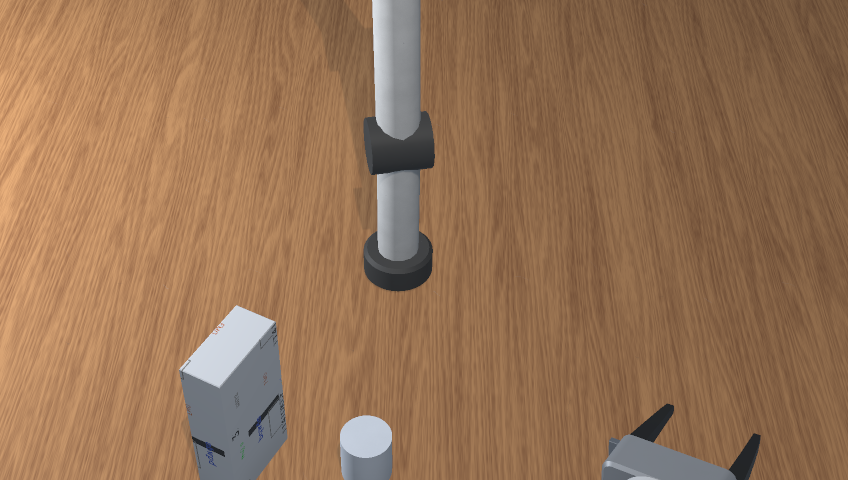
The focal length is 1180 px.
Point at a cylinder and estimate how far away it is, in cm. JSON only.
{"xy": [366, 449], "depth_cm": 109.9}
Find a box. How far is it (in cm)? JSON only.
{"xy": [235, 398], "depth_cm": 103.1}
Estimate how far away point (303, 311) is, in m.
1.29
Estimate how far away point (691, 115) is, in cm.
156.3
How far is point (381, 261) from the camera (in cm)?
130.4
